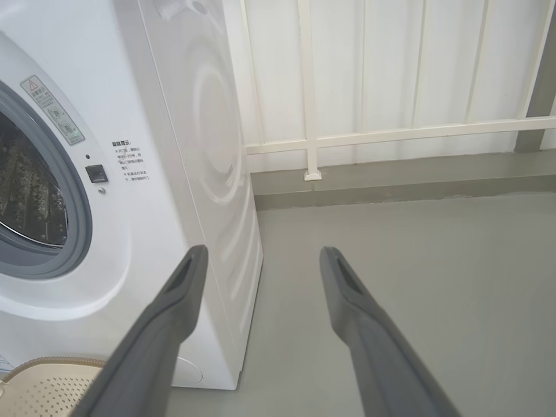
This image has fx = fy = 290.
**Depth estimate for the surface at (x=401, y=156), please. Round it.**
I'd say 124 cm.

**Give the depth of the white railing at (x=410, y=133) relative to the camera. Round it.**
Close to 108 cm.

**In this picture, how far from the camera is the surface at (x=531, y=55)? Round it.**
It's 94 cm away.

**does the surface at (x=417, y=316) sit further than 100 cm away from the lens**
No

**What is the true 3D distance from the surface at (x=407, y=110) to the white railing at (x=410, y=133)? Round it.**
Approximately 8 cm.

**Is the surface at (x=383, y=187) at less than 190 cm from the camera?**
Yes

